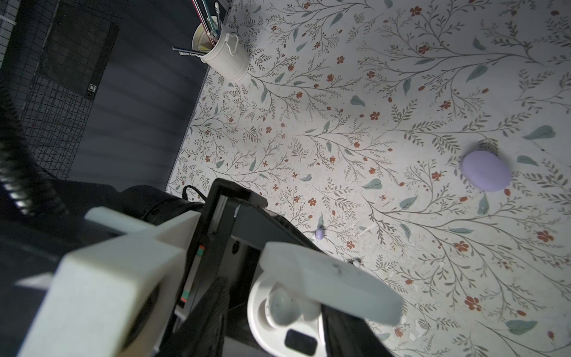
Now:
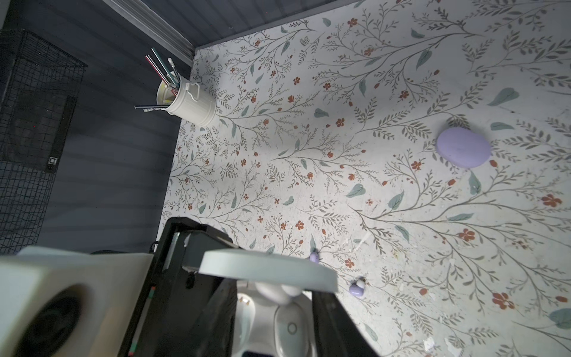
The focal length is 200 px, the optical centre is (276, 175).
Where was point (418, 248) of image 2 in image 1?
[415, 246]
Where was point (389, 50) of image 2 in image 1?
[445, 54]
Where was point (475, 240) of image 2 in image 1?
[467, 252]
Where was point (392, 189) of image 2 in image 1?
[407, 191]
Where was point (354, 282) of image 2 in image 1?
[351, 261]
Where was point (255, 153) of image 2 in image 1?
[282, 124]
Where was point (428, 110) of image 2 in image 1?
[463, 127]
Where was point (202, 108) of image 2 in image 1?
[236, 64]
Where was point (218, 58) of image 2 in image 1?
[260, 10]
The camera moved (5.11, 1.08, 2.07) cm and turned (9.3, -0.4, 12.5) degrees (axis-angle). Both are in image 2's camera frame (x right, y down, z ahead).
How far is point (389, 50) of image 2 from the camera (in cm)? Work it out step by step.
In image 1: (445, 54)
Lens distortion: small, but non-square pixels can throw off triangulation
Estimated depth ≈ 35.8 cm
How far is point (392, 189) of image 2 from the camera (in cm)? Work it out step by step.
In image 1: (407, 191)
Lens distortion: small
With the camera's turn undone = (407, 191) rotated by (-9.3, 0.4, -12.5) degrees = (415, 194)
Disparity in x = 415 − 392 = 23 px
Pixels from centre = 415 − 276 = 139 px
Depth = (focal length × move right − pixels from centre × move ahead) / disparity = (200 × 5.11 − 139 × 2.07) / 23 = (1022 − 287.73) / 23 = 734.27 / 23 = 31.9 cm
